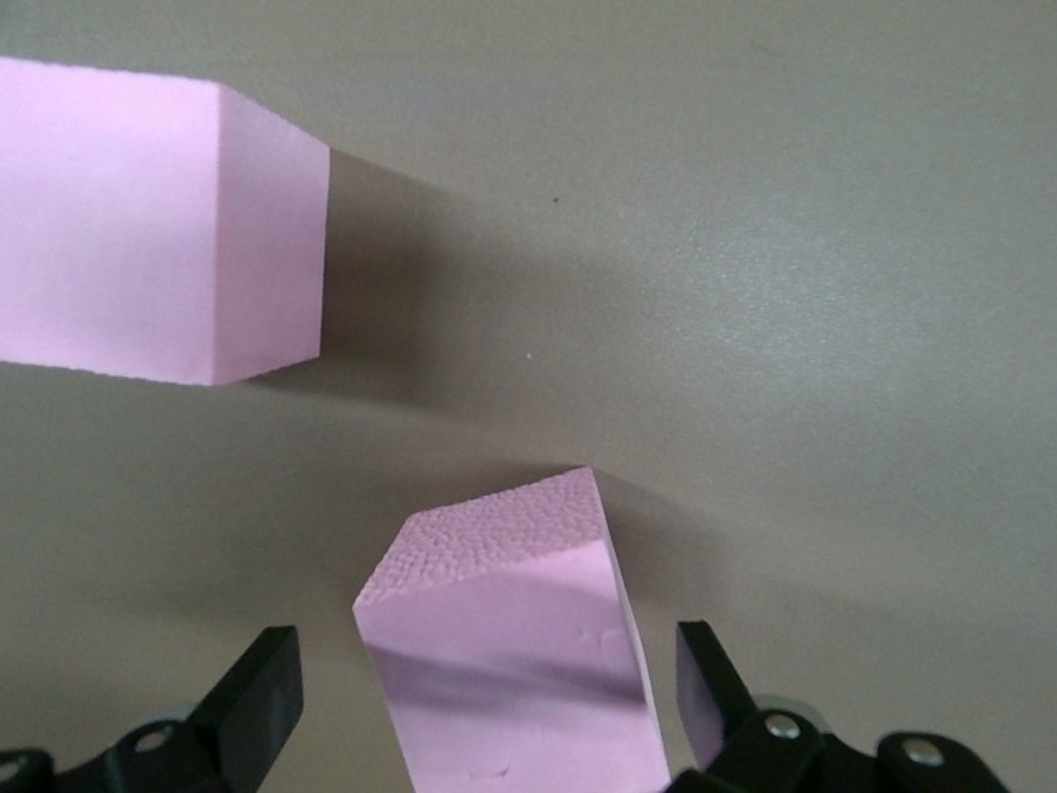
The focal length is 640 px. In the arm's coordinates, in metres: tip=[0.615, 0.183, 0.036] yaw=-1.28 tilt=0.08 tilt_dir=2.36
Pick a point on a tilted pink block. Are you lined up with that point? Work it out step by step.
Tilted pink block: pixel (504, 663)
Going straight down, the gripper lands at: (490, 631)
Gap right in the image ≈ 0.006 m
Gap up in the image ≈ 0.005 m (as if seen from straight overhead; perspective puts the point's pixel below the landing spot)
Image right, in the arm's axes = (cos(yaw), sin(yaw)) = (cos(-1.28), sin(-1.28)) = (0.287, -0.958)
Image up, in the arm's axes = (-sin(yaw), cos(yaw)) = (0.958, 0.287)
Move = gap right × image right + gap up × image up = 0.006 × (0.287, -0.958) + 0.005 × (0.958, 0.287) = (0.007, -0.004) m
New position = tip + move = (0.615, 0.183) + (0.007, -0.004) = (0.622, 0.179) m
Length of the move = √(0.007² + (-0.004)²) = 0.008 m
Lined up (within 0.02 m)? 0.008 < 0.02, so yes
